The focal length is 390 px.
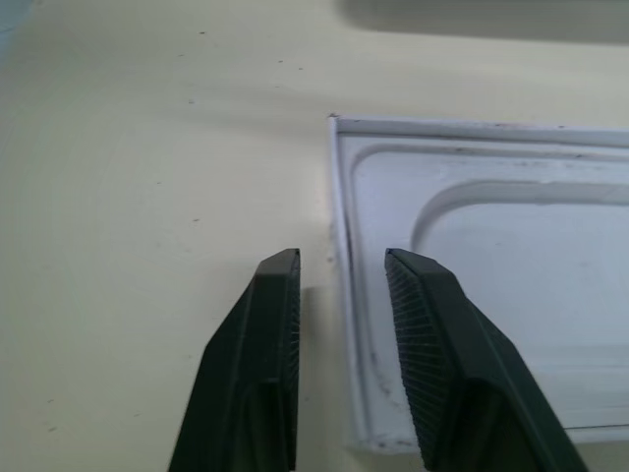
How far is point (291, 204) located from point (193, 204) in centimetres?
3.2

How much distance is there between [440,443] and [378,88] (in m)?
0.131

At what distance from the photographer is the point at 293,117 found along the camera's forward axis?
0.144 m

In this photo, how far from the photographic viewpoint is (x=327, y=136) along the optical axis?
0.141 m

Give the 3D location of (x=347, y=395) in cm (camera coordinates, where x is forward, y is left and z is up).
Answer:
(9.1, -0.9, -3.8)

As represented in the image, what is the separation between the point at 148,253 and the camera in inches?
4.54

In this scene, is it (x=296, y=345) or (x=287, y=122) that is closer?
(x=296, y=345)

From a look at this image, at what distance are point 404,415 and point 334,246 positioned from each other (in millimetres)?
47

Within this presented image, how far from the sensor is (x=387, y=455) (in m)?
0.082

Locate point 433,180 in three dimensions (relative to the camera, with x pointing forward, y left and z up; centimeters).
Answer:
(11.9, -3.8, 1.7)

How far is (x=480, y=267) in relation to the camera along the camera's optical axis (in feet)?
0.374

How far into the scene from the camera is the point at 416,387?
0.237 ft

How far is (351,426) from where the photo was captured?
0.087m

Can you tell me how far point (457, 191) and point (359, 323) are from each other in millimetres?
55

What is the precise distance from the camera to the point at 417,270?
0.255 feet

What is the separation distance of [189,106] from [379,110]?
72 mm

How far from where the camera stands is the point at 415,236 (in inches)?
4.48

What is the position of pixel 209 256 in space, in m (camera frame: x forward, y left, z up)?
(0.116, 0.030, -0.006)

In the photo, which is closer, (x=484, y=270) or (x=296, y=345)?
(x=296, y=345)

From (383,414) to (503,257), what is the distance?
2.47 inches
